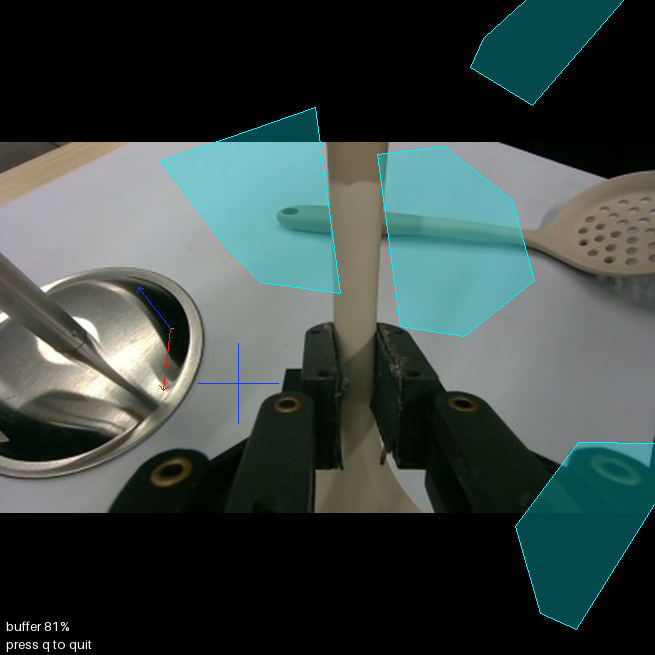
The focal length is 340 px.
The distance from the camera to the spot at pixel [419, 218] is 0.276 m.
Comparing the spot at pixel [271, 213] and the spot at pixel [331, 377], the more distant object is the spot at pixel [271, 213].
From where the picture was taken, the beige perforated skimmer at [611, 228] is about 0.272 m away.
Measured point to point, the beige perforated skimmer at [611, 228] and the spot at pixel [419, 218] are 0.157 m apart.
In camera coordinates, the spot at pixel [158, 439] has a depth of 0.190 m.
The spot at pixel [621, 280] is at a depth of 0.271 m.
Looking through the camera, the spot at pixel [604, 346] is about 0.237 m away.
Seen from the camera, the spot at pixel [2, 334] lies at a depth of 0.212 m.
